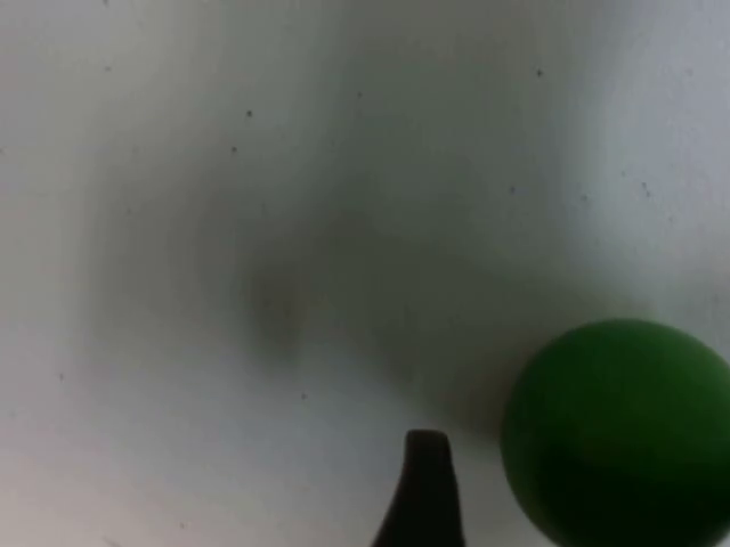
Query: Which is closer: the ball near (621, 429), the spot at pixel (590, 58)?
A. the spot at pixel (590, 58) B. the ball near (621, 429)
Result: B
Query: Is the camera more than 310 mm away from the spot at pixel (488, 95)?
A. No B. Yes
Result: A
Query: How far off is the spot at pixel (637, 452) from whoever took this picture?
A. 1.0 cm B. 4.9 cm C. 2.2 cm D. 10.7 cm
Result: D
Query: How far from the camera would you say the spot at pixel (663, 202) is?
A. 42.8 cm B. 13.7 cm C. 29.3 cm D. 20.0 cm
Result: B
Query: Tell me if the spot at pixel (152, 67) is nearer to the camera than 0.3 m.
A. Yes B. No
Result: A
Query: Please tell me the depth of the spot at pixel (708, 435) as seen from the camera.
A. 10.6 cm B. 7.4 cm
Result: A
